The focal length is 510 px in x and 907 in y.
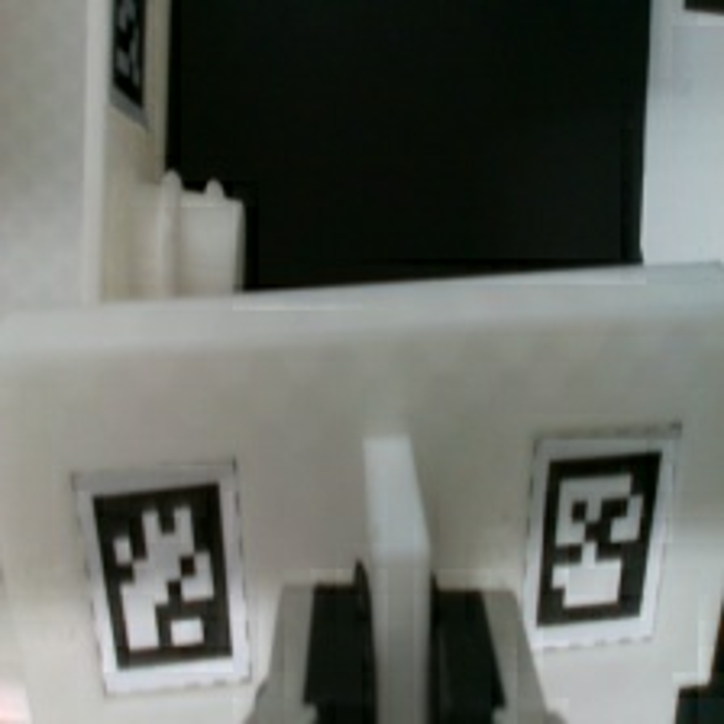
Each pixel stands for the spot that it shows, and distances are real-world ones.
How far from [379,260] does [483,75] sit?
4.5cm

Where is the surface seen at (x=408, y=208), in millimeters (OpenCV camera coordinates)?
(13, -25, 156)

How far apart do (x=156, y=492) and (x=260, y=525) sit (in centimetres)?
1.6

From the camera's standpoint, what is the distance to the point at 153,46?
0.138 m

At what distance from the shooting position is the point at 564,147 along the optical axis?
0.160 metres

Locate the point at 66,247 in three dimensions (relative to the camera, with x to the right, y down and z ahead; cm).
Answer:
(-8.8, -1.8, 14.9)

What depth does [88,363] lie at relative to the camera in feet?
0.249

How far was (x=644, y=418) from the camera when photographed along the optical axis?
8.3 centimetres

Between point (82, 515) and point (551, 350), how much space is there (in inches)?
2.95

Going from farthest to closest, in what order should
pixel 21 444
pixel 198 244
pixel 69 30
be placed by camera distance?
pixel 69 30
pixel 198 244
pixel 21 444

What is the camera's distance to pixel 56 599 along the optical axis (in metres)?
0.083

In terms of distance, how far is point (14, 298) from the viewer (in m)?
0.148

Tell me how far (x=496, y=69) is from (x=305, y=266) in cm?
6.7

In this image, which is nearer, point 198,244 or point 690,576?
point 690,576

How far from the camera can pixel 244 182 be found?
0.494 ft

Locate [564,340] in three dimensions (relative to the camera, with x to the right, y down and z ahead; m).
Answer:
(0.031, -0.001, 0.079)

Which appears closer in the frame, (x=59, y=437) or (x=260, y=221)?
(x=59, y=437)

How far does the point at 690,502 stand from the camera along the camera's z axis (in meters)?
0.087

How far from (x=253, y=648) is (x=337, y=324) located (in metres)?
0.035

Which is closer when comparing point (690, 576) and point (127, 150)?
point (690, 576)

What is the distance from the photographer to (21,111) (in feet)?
0.483

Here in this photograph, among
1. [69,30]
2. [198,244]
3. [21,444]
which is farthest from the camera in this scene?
[69,30]
